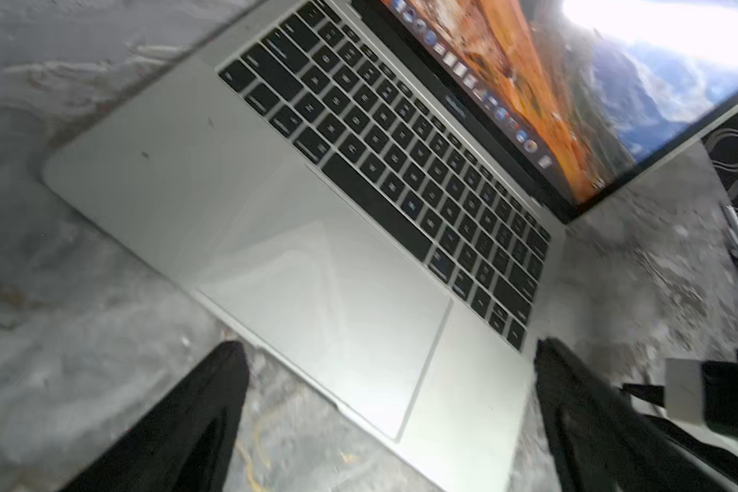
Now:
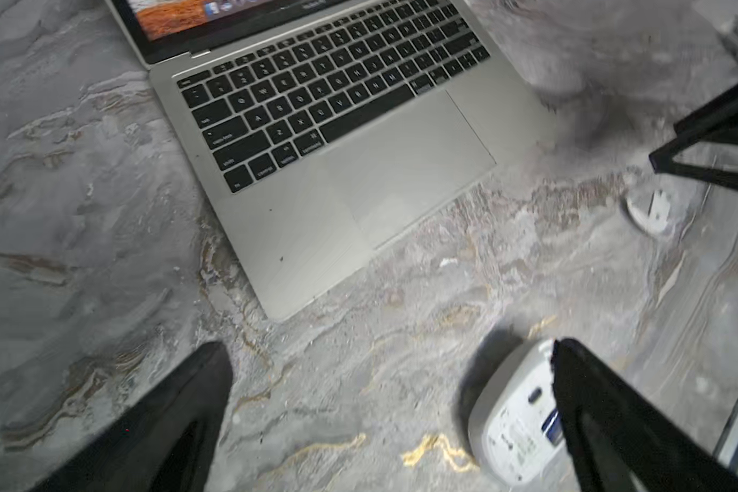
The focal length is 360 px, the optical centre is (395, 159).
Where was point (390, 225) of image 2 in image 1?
[446, 341]
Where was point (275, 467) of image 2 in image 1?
out of view
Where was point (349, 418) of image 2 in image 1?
out of view
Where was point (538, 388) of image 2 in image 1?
out of view
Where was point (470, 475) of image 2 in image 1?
out of view
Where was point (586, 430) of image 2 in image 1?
on the gripper
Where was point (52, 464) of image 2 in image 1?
out of view
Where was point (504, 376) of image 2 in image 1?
out of view
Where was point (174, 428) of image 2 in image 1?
on the gripper
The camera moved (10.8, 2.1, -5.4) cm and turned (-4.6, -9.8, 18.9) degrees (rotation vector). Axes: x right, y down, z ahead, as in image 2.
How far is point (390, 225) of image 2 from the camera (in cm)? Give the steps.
Match in image 1: (446, 341)
Lens distortion: small, but non-square pixels can throw off triangulation
Depth ~ 28.6 cm
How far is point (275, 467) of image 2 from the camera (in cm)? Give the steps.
Match in image 1: out of view, so can't triangulate
Depth ~ 22.4 cm
